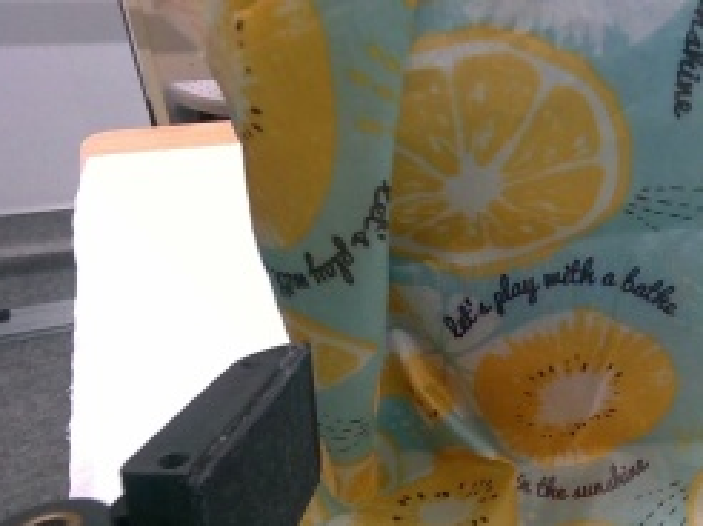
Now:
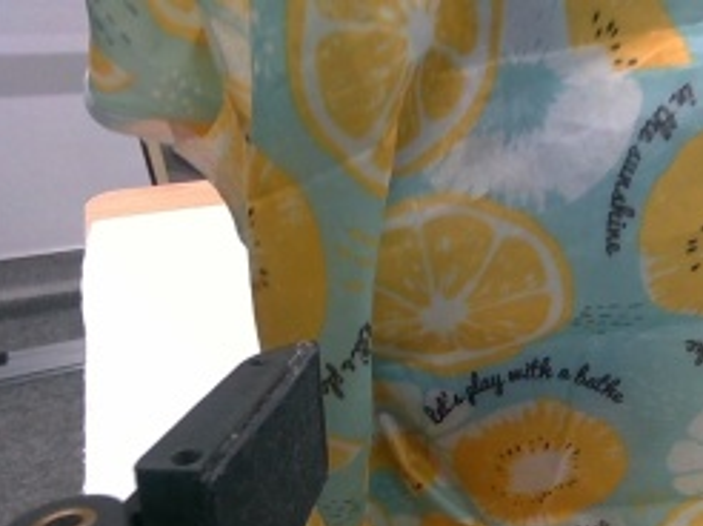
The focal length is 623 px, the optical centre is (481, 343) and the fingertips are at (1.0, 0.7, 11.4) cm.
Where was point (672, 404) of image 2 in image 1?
out of view
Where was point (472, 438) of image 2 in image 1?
[499, 356]
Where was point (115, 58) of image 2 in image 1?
out of view
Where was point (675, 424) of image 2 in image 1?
out of view
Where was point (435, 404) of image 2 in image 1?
[457, 314]
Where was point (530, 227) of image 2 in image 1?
[583, 74]
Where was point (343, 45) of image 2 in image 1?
out of view
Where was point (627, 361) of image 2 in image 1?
[684, 265]
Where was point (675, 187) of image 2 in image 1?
out of view
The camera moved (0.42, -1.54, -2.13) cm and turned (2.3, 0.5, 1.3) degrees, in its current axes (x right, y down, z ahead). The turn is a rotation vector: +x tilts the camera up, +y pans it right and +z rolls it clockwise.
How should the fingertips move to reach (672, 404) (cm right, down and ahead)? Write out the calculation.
Same point in image 1: out of view, so can't triangulate
Estimated depth ≈ 14.7 cm
Right of the camera = (x - centre x) × depth / focal length = (672 - 481) × 14.7 / 623 = 4.5 cm
Down from the camera = (y - centre y) × depth / focal length = (404 - 343) × 14.7 / 623 = 1.4 cm
Offset = (right, down, depth) - fingertips = (4.5, 1.4, 14.7) - (1.0, 0.7, 11.4) = (3.5, 0.7, 3.3) cm
Would closing now pinch that exact spot? no
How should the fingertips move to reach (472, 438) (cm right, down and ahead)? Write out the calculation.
Same point in image 1: (499, 356)
Lens distortion: small
With the camera's turn undone = (499, 356) rotated by (-2.3, -0.5, -1.3) degrees = (494, 381)
Parallax in y = 381 - 438 = -57 px
Pixels from centre = 381 - 343 = 38 px
Depth = (focal length × move down - pixels from centre × move ahead) / parallax = (623 × (-1.54) - 38 × (-2.13)) / (-57) = (-959.42 - (-80.94)) / (-57) = -878.48 / (-57) = 15.4 cm
Right of the camera = (x - centre x) × depth / focal length = (472 - 481) × 15.4 / 623 = -0.2 cm
Down from the camera = (y - centre y) × depth / focal length = (438 - 343) × 15.4 / 623 = 2.3 cm
Offset = (right, down, depth) - fingertips = (-0.2, 2.3, 15.4) - (1.0, 0.7, 11.4) = (-1.2, 1.6, 4.0) cm
Would closing now pinch that exact spot? no
